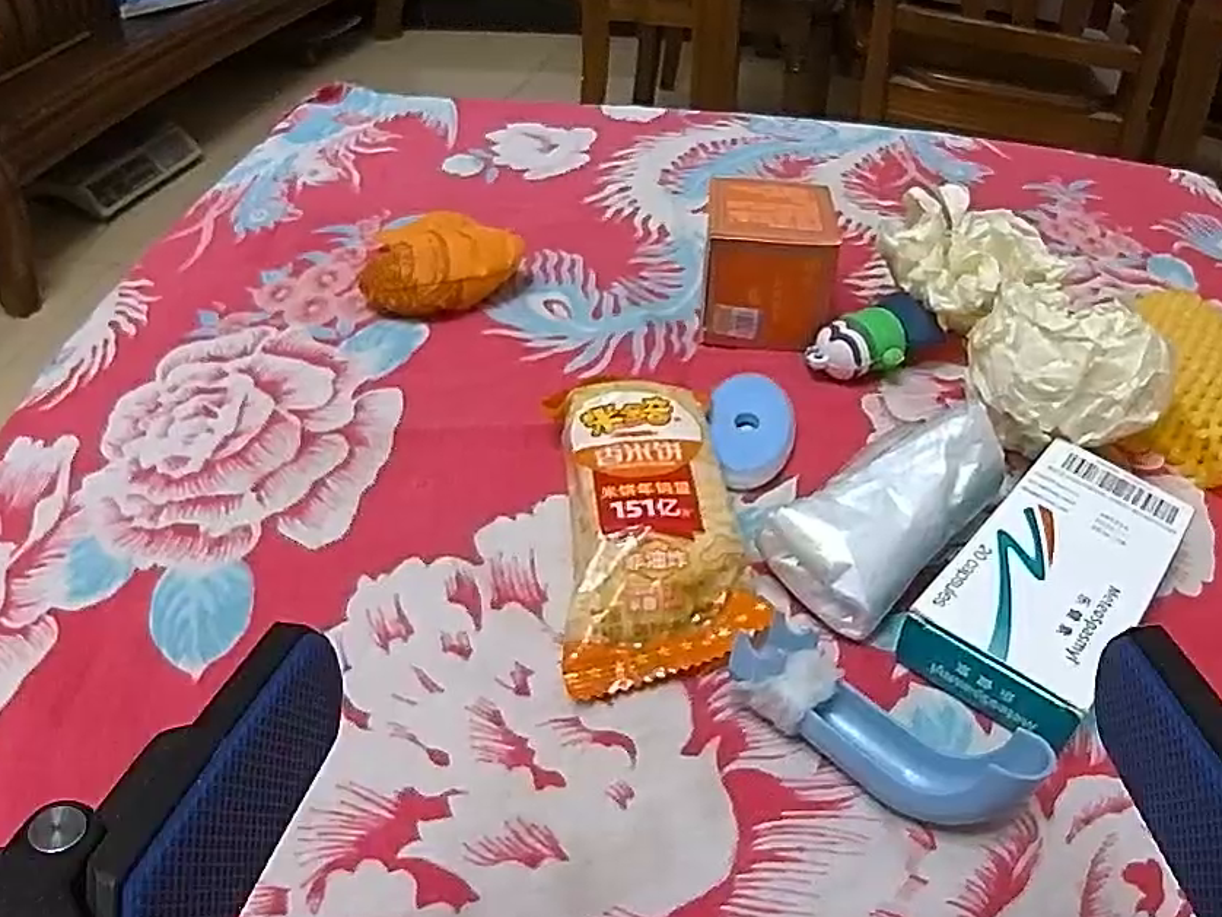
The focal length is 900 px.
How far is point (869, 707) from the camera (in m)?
0.190
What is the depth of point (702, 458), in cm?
23.9
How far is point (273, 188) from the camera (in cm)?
40.3
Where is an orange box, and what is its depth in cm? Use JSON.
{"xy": [775, 239], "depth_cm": 29.5}
